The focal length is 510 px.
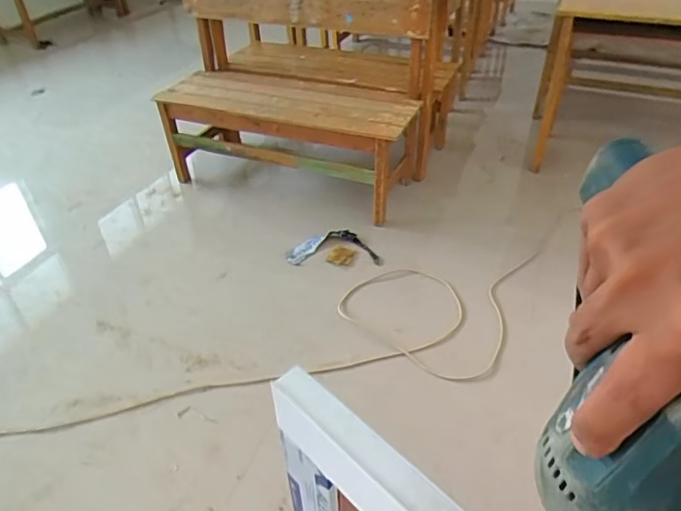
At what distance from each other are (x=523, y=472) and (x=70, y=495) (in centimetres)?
113.7

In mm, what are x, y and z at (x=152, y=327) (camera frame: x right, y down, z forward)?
(-620, 239, 1671)

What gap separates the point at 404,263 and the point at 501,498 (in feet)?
2.841

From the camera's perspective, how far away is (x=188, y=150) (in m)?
2.257

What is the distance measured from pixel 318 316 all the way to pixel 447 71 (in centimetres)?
134.5

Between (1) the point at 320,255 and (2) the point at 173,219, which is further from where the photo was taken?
(2) the point at 173,219

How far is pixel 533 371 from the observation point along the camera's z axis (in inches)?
68.66

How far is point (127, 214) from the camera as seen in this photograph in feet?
7.252

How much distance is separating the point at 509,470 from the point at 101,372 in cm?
116.9

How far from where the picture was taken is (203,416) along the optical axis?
1399mm

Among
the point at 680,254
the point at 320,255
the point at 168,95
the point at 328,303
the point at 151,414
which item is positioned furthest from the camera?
the point at 168,95

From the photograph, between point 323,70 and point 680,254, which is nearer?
point 680,254

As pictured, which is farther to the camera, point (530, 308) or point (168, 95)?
point (168, 95)

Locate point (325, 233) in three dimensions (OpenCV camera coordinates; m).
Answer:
(-0.059, -0.088, 2.024)

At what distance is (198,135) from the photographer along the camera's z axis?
7.169ft

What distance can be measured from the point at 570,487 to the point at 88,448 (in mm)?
1392

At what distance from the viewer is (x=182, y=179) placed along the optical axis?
7.697 feet

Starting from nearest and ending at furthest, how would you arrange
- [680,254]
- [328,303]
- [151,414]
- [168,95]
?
[680,254], [151,414], [328,303], [168,95]

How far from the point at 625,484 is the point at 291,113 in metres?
1.924

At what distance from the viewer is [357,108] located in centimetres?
202.8

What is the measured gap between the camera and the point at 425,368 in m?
1.506

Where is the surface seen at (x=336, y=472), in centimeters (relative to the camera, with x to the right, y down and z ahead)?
(-0.4, 21.2, 49.3)

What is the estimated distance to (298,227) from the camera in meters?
2.081
